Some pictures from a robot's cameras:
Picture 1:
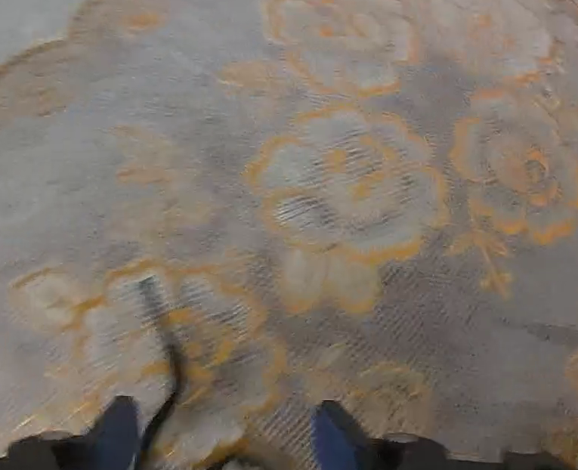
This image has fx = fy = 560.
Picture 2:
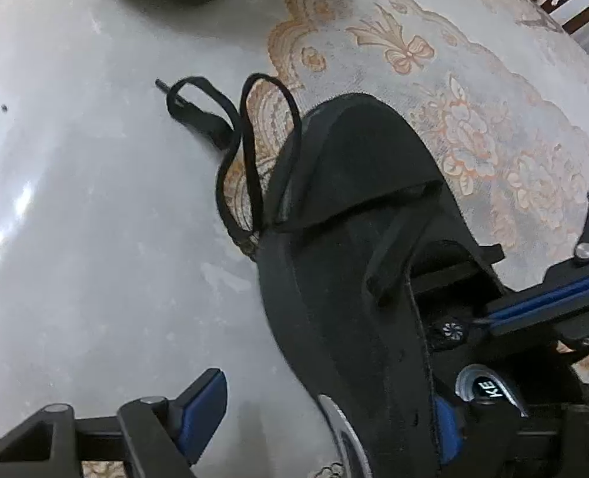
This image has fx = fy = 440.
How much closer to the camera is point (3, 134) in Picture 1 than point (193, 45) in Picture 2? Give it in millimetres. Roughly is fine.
42 millimeters
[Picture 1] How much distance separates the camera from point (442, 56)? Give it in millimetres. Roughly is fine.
237 millimeters
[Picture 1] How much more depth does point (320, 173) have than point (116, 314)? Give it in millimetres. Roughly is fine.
30 millimeters
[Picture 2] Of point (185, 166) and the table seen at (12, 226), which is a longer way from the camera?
point (185, 166)
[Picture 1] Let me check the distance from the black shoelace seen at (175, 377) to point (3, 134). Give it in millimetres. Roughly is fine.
114 millimeters
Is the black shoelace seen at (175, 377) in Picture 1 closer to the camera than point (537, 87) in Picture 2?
yes
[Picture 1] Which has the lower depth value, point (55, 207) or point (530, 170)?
point (55, 207)
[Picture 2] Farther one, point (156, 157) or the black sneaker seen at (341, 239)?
point (156, 157)
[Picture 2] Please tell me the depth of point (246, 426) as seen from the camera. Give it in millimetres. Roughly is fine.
186 millimeters
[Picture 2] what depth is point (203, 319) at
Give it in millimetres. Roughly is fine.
193 millimeters
